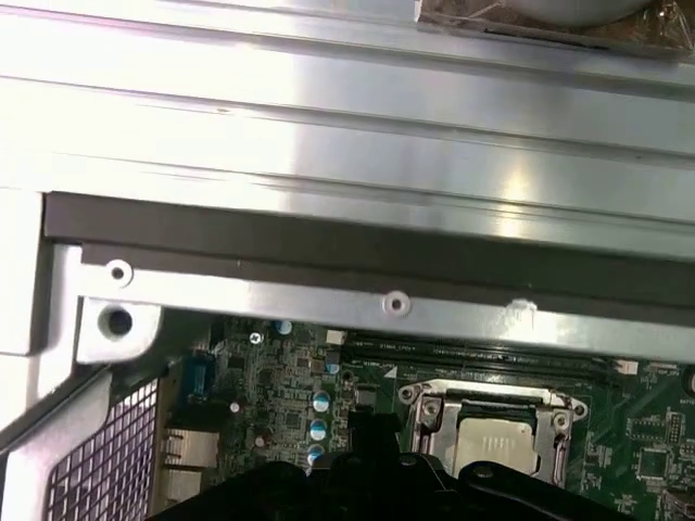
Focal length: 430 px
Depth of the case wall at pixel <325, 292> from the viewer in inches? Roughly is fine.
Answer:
Roughly 3 in from the viewpoint.
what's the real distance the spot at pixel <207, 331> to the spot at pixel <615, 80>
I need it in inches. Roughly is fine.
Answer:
Estimated: 11 in.
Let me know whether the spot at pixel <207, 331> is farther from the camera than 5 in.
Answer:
Yes.
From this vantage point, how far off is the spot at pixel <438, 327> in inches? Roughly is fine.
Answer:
The spot at pixel <438, 327> sits about 3 in away.
